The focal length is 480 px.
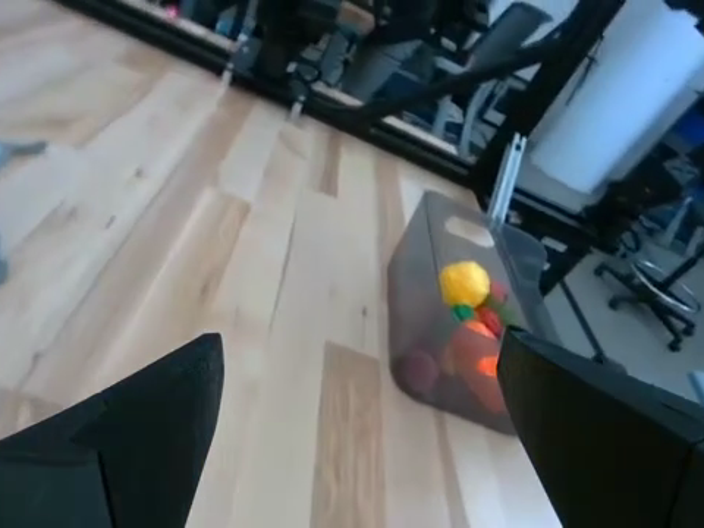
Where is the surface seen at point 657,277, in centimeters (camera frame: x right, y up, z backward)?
(223.9, -10.4, -365.7)

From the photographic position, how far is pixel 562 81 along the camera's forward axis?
2.309 feet

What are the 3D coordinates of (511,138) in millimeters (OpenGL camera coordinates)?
(242, 193, -752)

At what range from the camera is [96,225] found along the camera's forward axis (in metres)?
0.347

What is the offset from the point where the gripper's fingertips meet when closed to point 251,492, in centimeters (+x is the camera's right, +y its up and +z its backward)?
(-5.6, -10.4, -14.3)

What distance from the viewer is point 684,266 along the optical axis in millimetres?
3585

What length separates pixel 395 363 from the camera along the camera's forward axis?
14.78 inches

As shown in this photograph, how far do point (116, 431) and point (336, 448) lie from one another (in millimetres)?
260

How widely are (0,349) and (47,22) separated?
515 millimetres

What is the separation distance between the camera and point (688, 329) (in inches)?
136.81

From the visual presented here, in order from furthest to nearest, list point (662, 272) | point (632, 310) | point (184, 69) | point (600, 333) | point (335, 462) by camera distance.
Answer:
point (662, 272) > point (632, 310) > point (600, 333) > point (184, 69) > point (335, 462)

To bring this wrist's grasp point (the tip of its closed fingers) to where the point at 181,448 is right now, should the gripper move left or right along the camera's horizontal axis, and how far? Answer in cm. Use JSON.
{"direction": "left", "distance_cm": 3.1}

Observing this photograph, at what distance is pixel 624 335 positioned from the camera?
3.048m

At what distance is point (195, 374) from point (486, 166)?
75.3 cm

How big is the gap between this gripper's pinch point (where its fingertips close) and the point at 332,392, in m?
0.236

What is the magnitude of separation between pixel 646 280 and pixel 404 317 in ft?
12.310

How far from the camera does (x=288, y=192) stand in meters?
0.522

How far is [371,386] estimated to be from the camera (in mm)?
357

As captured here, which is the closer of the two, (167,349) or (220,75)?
(167,349)

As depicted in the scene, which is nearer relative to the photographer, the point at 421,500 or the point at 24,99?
the point at 421,500

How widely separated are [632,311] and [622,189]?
304.4cm

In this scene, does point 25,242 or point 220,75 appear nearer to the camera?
point 25,242

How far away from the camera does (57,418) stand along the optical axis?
0.063 m

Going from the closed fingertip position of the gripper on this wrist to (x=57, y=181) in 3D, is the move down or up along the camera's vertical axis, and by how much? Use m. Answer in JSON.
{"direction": "up", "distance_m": 0.087}

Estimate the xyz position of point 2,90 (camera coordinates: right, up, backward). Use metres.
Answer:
(-0.328, 0.163, -0.417)

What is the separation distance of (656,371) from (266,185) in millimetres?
3059

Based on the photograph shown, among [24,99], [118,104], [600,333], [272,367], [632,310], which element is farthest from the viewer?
[632,310]
